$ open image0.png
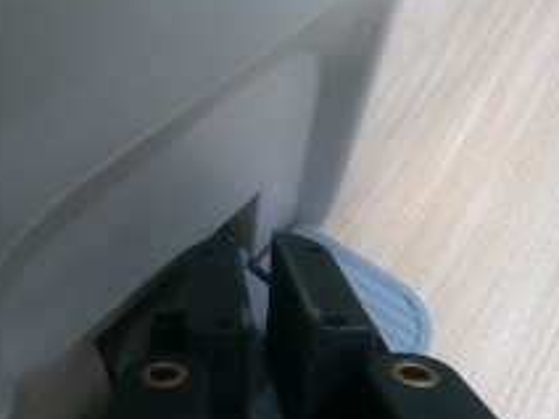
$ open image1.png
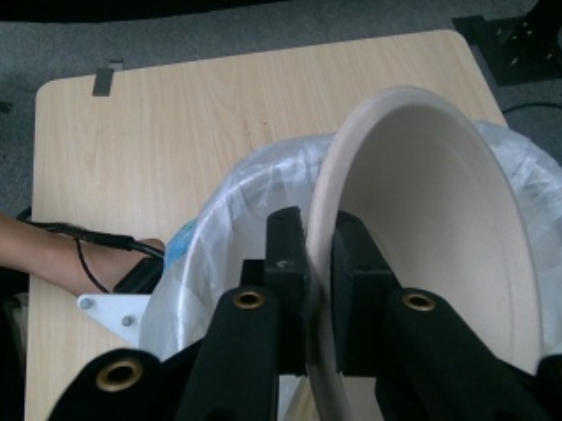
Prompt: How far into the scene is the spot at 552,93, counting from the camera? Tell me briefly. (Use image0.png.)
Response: 18.3 centimeters or so.

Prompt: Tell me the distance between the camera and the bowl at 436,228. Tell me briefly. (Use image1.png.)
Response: 18.7 centimeters from the camera.

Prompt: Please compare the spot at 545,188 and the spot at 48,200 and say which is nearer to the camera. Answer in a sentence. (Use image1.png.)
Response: The spot at 545,188 is nearer.

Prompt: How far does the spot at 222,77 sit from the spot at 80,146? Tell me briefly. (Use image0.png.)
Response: approx 2.1 centimeters

